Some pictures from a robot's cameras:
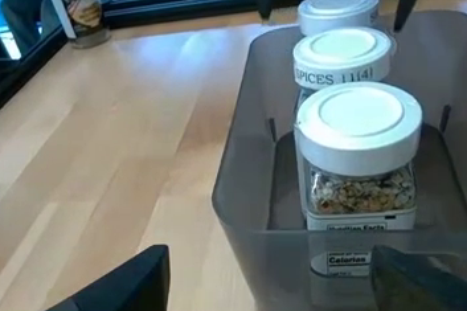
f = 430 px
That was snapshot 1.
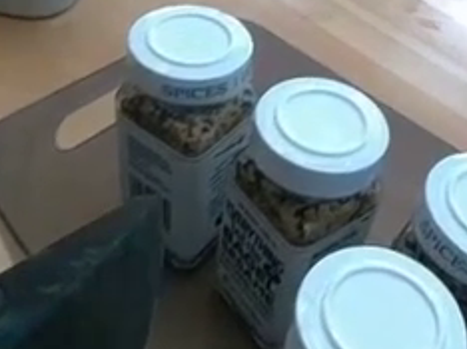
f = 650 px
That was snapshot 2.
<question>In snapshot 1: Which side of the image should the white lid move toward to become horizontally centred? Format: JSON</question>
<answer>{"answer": "left"}</answer>
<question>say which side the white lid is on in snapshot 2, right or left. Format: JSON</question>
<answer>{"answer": "right"}</answer>
